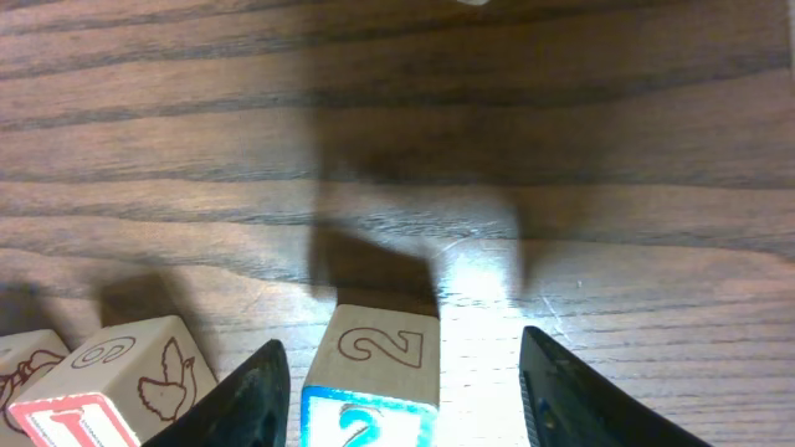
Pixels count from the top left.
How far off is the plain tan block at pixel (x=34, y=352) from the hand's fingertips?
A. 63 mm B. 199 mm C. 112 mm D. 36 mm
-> C
